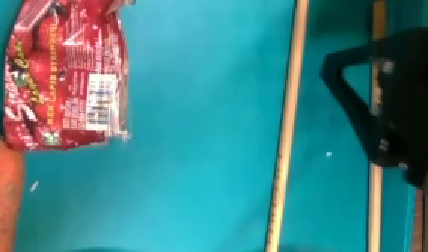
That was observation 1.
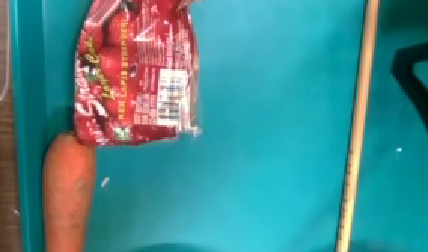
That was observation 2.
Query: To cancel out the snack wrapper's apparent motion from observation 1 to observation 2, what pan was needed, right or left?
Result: Right
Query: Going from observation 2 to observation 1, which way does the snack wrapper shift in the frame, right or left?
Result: Left
